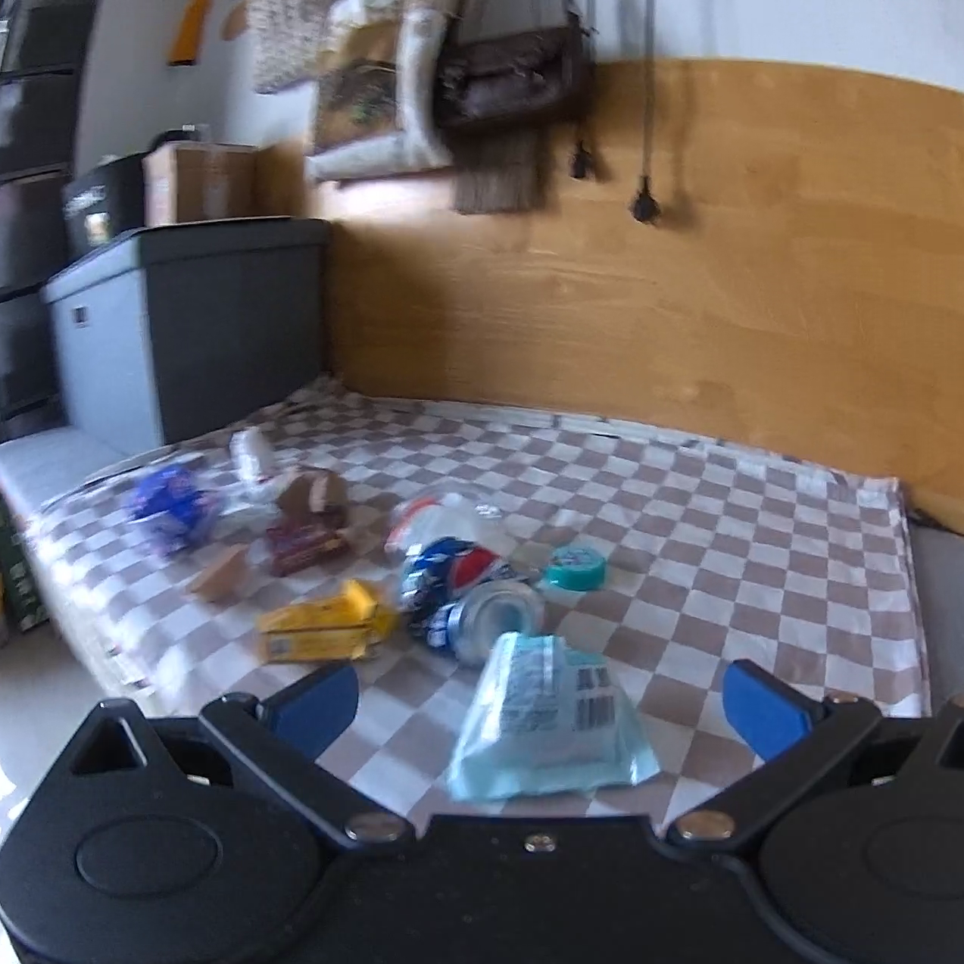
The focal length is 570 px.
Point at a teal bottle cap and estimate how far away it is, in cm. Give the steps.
Pixel: (577, 569)
Edge pixels: (547, 568), (606, 568)
Apparent size = 606 - 547 = 59 px
True size ~ 4.8 cm
Distance = focal length * true size / apparent size = 570 * 4.8 / 59 = 46.4 cm
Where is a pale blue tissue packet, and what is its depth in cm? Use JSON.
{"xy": [552, 722], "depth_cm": 28.0}
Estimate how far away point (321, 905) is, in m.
0.042
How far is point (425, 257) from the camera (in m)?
0.789
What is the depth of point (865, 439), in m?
0.604
